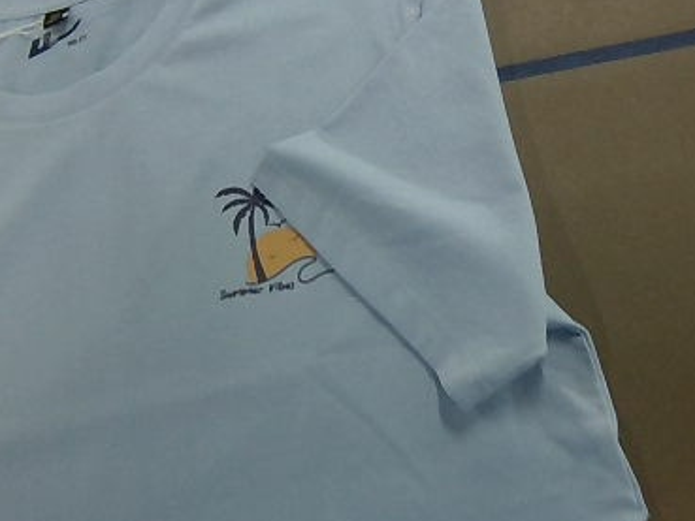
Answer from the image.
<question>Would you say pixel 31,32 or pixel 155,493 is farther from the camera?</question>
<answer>pixel 31,32</answer>
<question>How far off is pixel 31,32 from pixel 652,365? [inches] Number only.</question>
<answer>16.2</answer>
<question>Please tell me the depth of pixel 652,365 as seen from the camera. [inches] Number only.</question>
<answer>16.7</answer>
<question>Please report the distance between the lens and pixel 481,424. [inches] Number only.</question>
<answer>17.0</answer>
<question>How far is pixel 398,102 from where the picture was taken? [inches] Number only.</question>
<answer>19.1</answer>
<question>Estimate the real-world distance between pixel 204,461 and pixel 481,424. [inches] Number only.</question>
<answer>5.5</answer>
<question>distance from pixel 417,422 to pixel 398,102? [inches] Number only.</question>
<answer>6.9</answer>
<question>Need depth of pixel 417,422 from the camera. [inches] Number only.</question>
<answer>17.2</answer>
